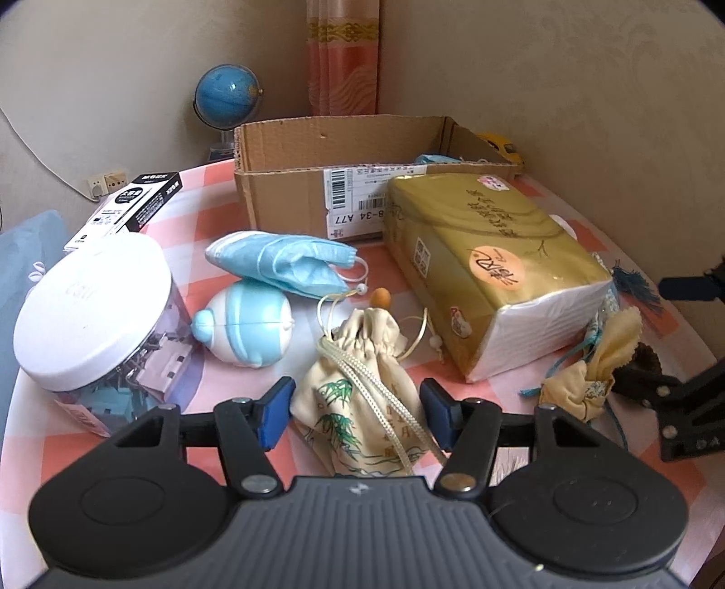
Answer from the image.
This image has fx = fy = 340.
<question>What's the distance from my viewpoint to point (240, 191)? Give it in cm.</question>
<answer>about 20.5 centimeters</answer>
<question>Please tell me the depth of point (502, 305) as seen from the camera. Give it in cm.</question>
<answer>about 13.6 centimeters</answer>
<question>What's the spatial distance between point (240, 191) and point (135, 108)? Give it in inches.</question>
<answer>about 43.6 inches</answer>
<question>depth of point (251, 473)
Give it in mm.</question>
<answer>about 63 millimeters</answer>
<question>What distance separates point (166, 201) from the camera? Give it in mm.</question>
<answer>about 323 millimeters</answer>
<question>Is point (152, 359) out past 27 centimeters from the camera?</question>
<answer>no</answer>
